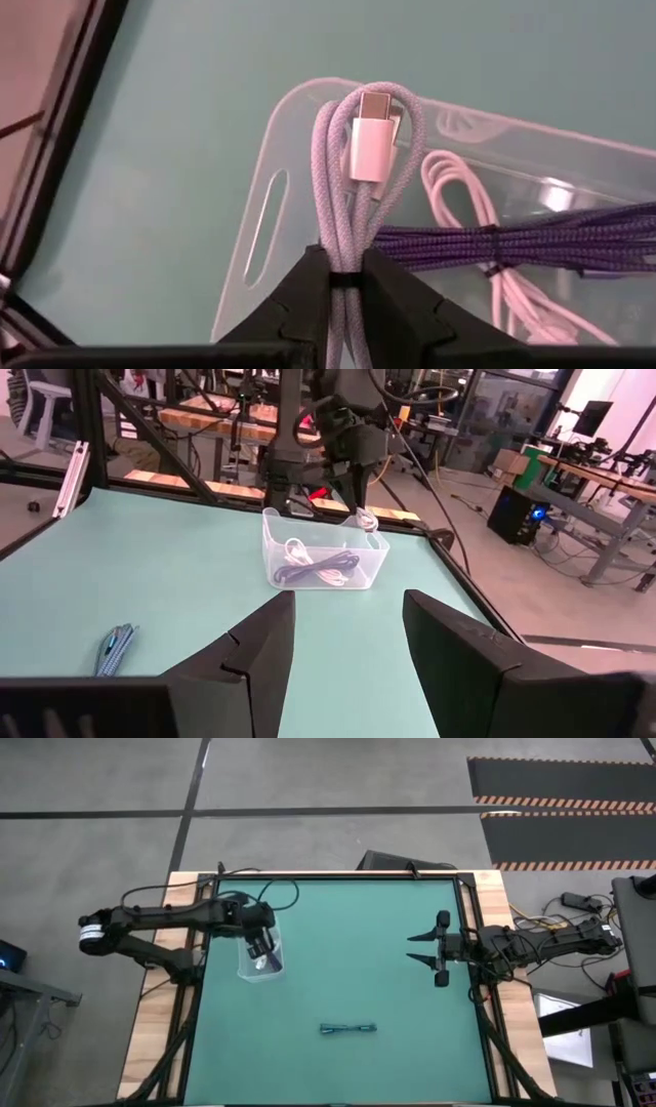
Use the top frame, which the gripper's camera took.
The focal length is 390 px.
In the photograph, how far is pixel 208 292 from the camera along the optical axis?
0.847 ft

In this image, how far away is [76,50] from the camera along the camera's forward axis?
285 millimetres

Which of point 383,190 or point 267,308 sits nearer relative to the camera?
point 267,308

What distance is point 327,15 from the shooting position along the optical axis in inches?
9.64

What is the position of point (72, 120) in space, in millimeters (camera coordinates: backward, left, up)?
(-289, 195, 49)

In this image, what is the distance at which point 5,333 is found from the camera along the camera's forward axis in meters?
0.293

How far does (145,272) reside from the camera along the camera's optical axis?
0.894ft

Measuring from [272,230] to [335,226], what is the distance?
0.471 ft

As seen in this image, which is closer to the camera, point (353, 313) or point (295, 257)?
point (353, 313)

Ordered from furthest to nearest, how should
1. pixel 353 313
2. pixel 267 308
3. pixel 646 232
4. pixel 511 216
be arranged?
pixel 511 216 → pixel 646 232 → pixel 353 313 → pixel 267 308

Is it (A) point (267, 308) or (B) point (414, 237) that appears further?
(B) point (414, 237)

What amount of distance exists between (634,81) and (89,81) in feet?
1.128

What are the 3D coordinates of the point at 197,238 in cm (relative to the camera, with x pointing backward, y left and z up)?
(-26.2, 8.9, -3.7)

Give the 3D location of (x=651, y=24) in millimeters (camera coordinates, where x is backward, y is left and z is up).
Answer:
(-199, -157, 78)

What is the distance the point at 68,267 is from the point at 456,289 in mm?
282

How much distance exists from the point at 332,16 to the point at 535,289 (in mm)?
192

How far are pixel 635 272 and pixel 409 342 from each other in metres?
0.179

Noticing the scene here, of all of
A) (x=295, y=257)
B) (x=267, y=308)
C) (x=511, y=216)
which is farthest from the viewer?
(x=295, y=257)

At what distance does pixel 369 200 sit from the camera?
0.361 feet

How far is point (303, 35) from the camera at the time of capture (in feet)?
0.814

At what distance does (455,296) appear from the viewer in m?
0.216

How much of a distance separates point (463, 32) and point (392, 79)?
1.77 inches

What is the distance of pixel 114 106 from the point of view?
28.7 centimetres
